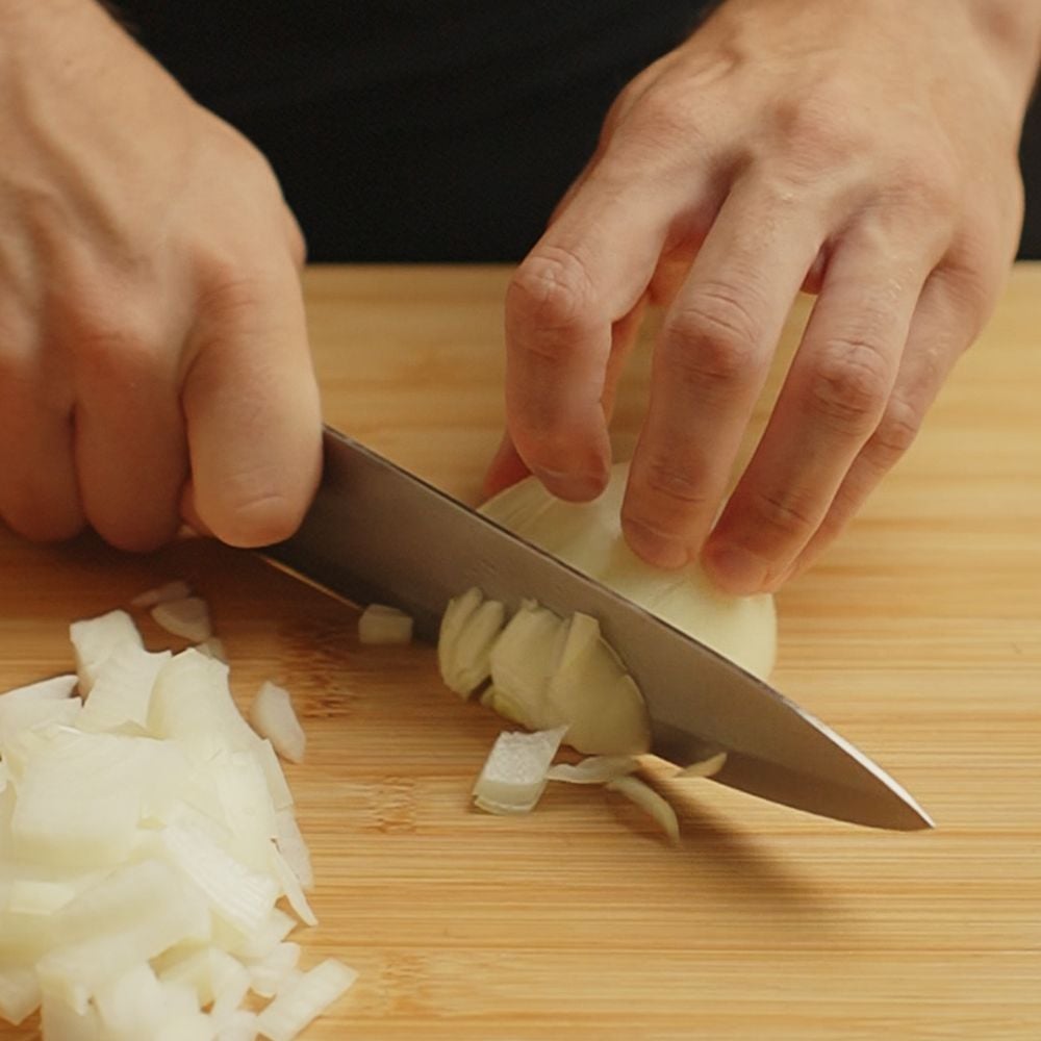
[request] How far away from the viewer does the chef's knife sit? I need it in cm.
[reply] 57.9 centimetres
